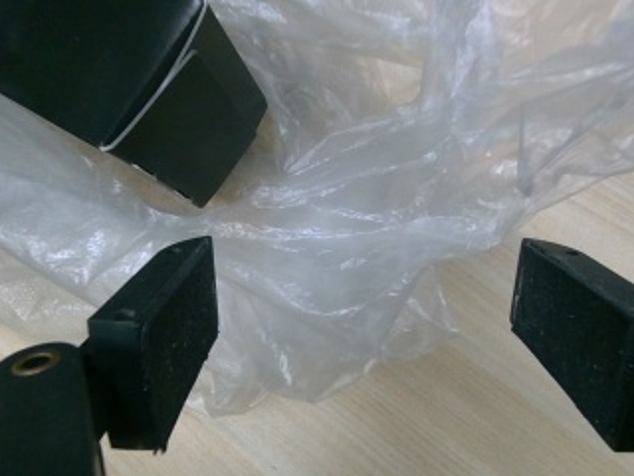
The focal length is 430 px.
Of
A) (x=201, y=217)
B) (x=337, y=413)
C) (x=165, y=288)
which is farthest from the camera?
(x=201, y=217)

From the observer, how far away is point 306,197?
17.5 cm

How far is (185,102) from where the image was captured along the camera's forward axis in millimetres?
132

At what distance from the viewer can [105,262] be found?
183mm

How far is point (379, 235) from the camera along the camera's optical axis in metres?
0.167

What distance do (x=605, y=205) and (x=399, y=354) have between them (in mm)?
98

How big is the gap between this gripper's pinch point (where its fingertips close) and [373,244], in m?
0.055

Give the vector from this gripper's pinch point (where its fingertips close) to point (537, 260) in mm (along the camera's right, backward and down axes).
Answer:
(34, 24, -2)

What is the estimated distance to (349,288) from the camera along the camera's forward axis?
16.4 centimetres

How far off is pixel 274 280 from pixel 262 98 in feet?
0.237

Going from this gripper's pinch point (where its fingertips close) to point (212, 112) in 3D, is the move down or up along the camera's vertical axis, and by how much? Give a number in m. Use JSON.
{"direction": "up", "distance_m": 0.048}

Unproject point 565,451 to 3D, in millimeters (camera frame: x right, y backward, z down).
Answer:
(87, -147, 75)

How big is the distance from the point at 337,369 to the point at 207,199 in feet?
0.273

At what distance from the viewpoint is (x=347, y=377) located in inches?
6.45

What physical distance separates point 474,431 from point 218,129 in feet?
0.463

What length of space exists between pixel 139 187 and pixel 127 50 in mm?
76

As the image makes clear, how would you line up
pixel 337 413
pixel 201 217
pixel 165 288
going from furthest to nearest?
pixel 201 217
pixel 337 413
pixel 165 288

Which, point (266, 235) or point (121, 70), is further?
point (266, 235)

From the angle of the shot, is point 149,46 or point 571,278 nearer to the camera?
point 571,278

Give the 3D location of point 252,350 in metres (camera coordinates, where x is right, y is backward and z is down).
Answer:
(-0.025, -0.169, 0.044)

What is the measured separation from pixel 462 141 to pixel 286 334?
10.1cm

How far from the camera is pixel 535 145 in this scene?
0.163 metres

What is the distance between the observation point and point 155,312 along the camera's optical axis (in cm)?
6.8

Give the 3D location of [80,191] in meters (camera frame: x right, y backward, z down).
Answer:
(-0.105, -0.194, -0.021)

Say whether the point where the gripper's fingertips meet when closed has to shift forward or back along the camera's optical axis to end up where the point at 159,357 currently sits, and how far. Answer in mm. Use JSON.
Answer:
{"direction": "back", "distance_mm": 43}

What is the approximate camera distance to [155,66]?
0.121 metres

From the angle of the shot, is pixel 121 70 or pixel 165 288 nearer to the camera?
pixel 165 288
